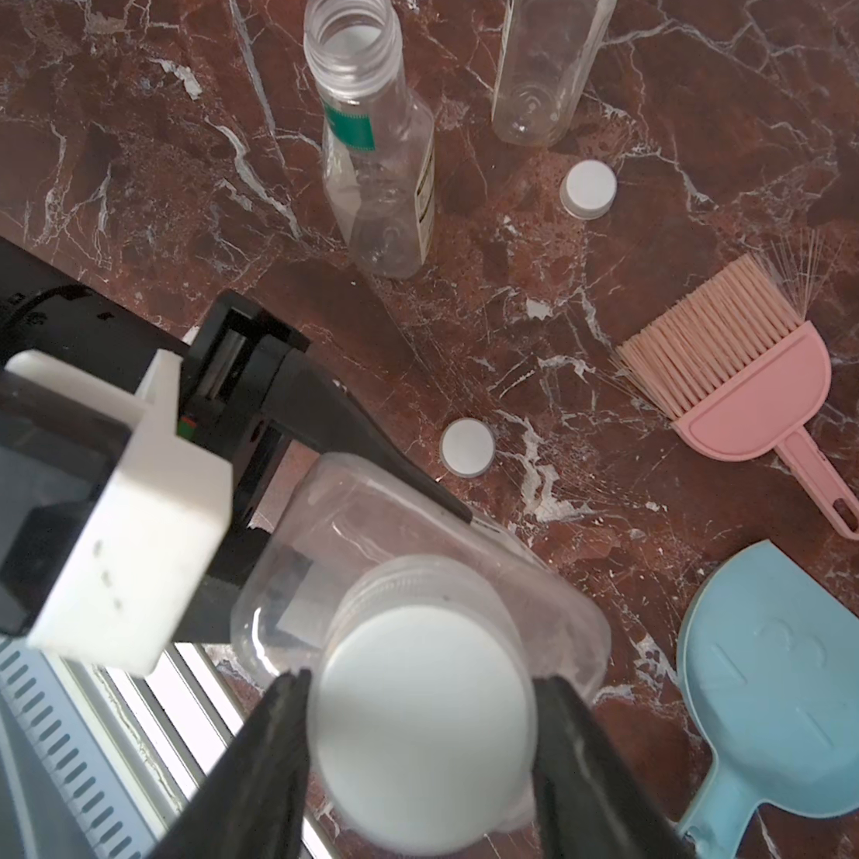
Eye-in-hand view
Reading across the image the way English is read, which one comes later, the white cap located at (591,178) or the blue dustpan?

the blue dustpan

Which direction, right or left from the camera's perspective, does the white cap located at (591,178) travel if someone pushes it directly away from the blue dustpan?

left

